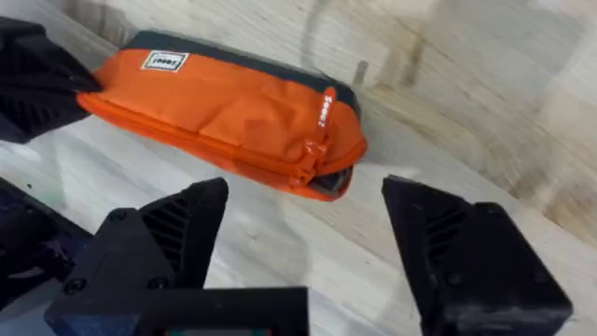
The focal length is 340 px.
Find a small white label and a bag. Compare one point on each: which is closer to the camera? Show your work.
Small white label: at (166, 61), depth ≈ 27.4 cm
Bag: at (257, 116), depth ≈ 24.5 cm
Compare the depths: 24.5 < 27.4
Closer: bag
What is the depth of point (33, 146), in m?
0.432
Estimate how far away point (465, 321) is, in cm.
10.1
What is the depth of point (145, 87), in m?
0.259
